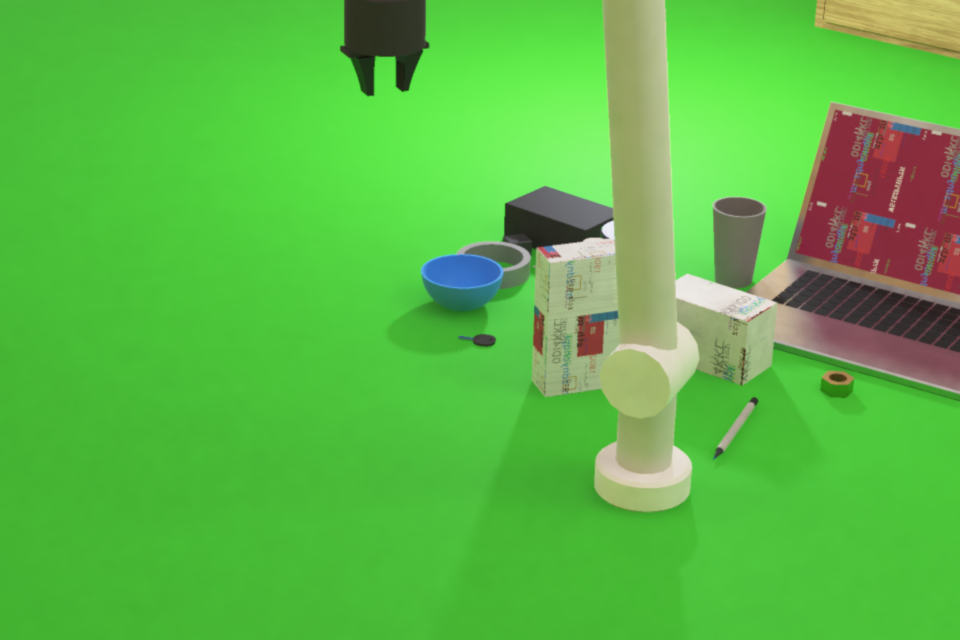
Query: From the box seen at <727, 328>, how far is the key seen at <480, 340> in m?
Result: Approximately 0.30m.
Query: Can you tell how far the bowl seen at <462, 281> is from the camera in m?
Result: Approximately 2.42m.
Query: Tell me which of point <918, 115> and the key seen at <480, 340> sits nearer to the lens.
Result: The key seen at <480, 340>.
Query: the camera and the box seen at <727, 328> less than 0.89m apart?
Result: Nope.
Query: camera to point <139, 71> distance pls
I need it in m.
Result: Approximately 3.15m.
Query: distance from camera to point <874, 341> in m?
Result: Approximately 2.30m.
